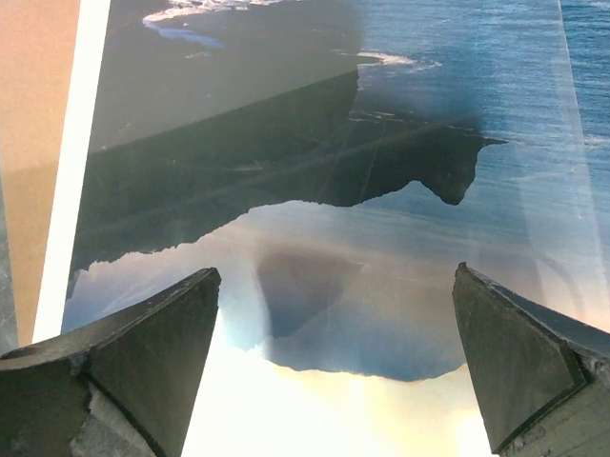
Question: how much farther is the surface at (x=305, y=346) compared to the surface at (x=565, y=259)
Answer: approximately 28 mm

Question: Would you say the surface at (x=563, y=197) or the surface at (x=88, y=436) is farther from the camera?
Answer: the surface at (x=563, y=197)

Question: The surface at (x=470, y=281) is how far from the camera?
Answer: approximately 124 mm

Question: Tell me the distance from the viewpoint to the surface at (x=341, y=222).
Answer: approximately 166 mm

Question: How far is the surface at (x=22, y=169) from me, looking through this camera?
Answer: approximately 218 mm

